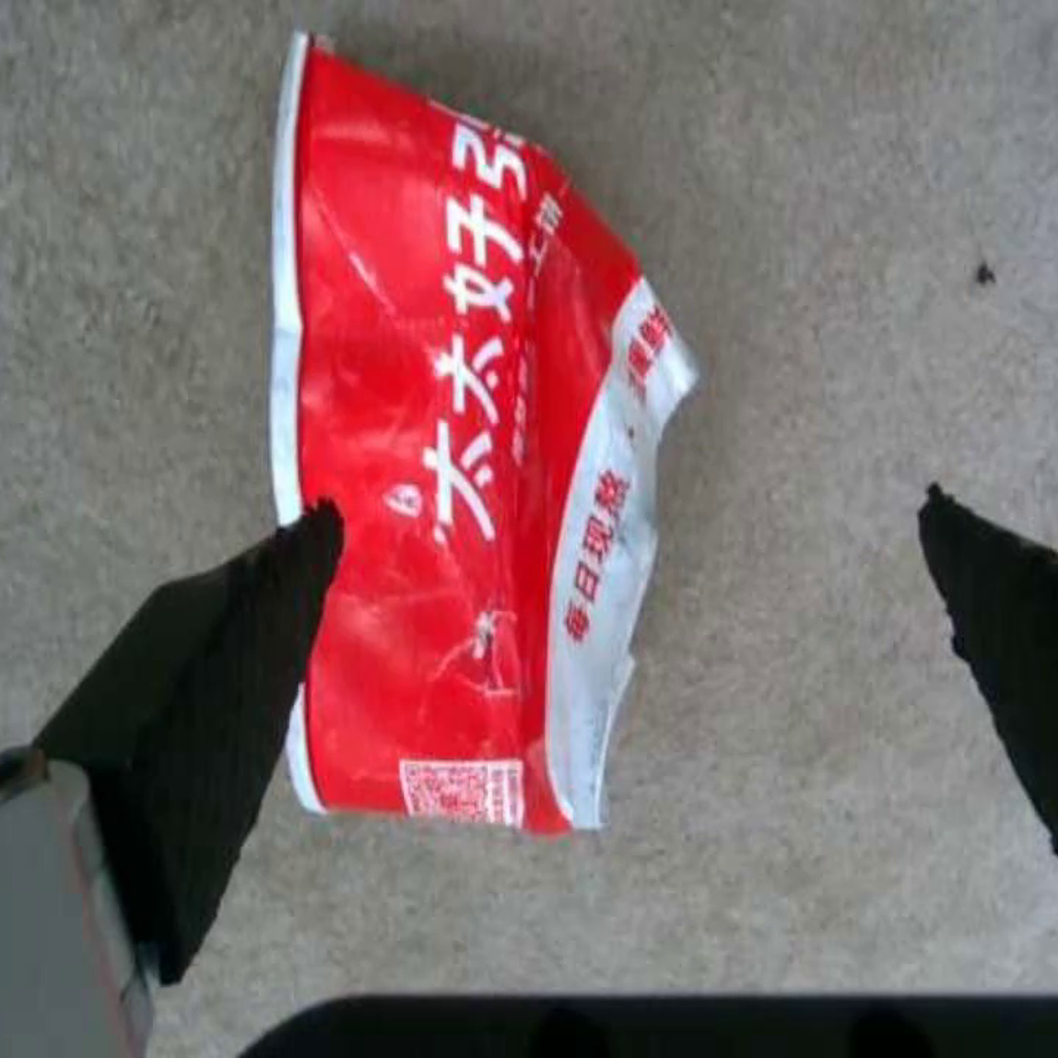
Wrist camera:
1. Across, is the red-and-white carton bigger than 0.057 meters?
Yes.
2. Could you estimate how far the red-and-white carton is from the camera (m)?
0.186 meters.
